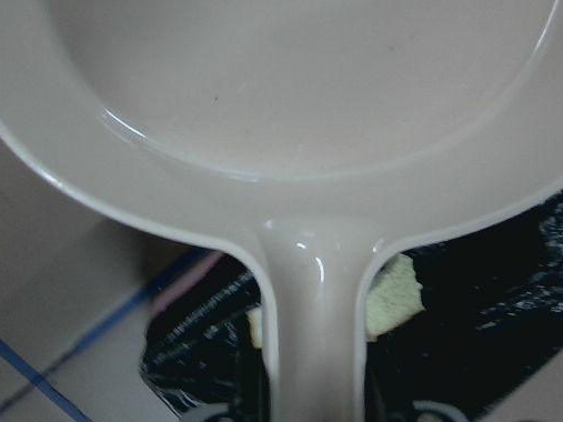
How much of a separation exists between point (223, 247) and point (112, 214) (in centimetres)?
3.3

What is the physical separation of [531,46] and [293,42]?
3.57 inches

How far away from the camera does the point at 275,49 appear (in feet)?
0.650

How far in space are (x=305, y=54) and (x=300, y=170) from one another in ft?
0.148

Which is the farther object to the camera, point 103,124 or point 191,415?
point 103,124

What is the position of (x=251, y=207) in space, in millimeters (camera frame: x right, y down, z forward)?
(-10, -1, 168)

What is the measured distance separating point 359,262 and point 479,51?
107 millimetres

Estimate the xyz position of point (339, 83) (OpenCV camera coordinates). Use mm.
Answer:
(23, -50, 201)

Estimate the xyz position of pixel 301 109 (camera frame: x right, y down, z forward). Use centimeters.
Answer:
(0.8, -4.0, 20.1)

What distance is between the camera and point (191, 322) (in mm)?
370

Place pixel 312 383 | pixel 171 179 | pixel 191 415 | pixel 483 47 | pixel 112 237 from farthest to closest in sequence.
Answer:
pixel 112 237
pixel 483 47
pixel 171 179
pixel 312 383
pixel 191 415

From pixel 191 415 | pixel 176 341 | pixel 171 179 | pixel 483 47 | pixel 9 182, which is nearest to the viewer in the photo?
pixel 191 415

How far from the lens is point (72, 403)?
0.454m

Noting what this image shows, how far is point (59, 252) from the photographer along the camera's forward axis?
0.419 meters

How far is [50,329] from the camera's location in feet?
1.420

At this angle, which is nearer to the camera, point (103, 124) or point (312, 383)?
point (312, 383)

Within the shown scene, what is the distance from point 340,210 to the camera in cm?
16.6

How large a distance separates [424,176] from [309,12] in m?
0.076

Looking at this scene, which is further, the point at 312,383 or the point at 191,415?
the point at 312,383

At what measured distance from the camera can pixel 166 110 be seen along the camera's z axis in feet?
0.646

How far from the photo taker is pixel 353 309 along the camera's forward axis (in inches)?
5.63

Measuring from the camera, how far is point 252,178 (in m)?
0.194

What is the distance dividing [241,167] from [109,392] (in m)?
0.347
